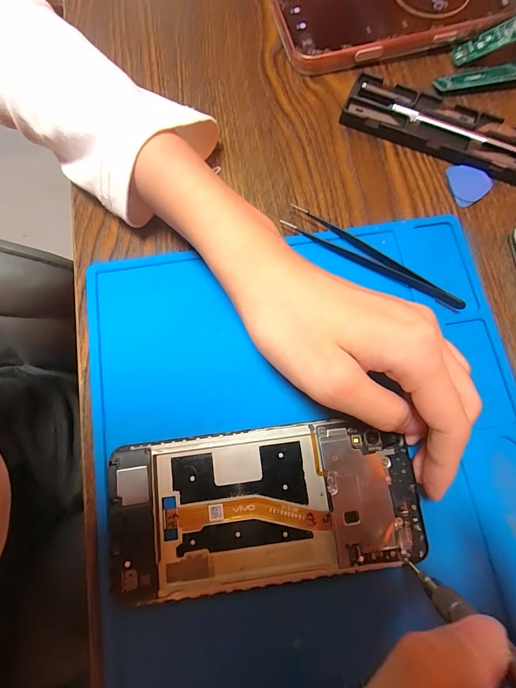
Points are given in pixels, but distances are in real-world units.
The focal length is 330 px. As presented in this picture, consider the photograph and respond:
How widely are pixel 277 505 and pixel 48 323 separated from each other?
15.05 inches

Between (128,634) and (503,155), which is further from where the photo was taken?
(503,155)

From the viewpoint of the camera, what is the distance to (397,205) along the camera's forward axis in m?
0.214

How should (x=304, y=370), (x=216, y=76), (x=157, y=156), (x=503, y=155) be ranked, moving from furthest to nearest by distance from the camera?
(x=216, y=76), (x=503, y=155), (x=157, y=156), (x=304, y=370)

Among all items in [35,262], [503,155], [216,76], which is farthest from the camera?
[35,262]

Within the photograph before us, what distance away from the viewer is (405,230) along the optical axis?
20.5 centimetres

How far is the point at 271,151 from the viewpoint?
22.1 centimetres

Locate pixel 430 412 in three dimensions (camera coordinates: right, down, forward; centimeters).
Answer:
(7.0, 2.8, 13.5)

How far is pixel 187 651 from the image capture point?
0.503ft

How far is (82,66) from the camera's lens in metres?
0.185

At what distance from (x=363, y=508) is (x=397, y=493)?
0.062ft

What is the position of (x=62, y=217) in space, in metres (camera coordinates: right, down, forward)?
(-0.735, -0.478, 1.249)

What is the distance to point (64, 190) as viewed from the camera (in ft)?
3.842

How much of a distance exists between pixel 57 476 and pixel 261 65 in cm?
42.9

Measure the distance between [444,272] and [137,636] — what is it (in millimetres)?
248

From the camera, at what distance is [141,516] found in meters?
0.159

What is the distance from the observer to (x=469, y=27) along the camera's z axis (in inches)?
9.23

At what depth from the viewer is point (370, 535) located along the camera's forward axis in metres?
0.158

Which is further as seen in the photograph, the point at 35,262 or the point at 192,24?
the point at 35,262

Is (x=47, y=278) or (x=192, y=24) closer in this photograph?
(x=192, y=24)

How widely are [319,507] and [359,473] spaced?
0.026 m

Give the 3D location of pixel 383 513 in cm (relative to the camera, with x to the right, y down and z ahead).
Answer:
(6.1, 8.2, 16.1)

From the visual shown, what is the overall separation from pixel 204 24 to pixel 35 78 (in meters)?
0.136
